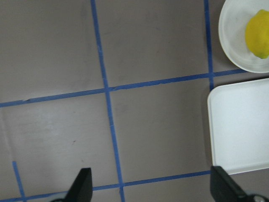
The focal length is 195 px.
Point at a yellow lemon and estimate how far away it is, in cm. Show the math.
Position in the image: (257, 34)
Opposite edges: (257, 13), (257, 56)
Size in the image = 56 - 13 = 43 px
True size ≈ 8.8 cm
Distance from the camera = focal length · true size / size in the image = 195 · 8.8 / 43 = 39.9 cm
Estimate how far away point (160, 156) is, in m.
0.477
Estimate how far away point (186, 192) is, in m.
0.496
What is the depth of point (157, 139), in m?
0.468
